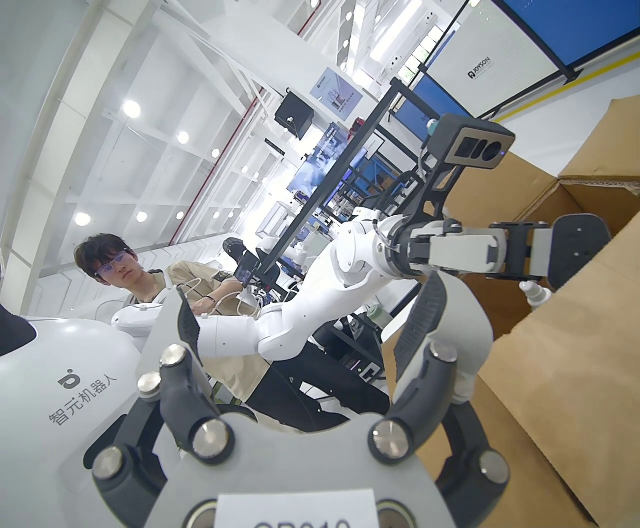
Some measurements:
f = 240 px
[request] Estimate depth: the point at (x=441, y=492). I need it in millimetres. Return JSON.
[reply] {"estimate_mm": 62}
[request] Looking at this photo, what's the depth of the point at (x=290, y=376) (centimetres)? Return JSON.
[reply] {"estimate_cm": 104.7}
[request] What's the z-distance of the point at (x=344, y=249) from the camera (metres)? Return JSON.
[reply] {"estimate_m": 0.360}
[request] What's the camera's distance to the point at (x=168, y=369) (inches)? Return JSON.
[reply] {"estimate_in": 2.9}
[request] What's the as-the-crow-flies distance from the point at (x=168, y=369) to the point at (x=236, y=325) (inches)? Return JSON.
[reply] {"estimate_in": 18.5}
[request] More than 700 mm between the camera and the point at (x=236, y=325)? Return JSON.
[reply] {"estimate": false}
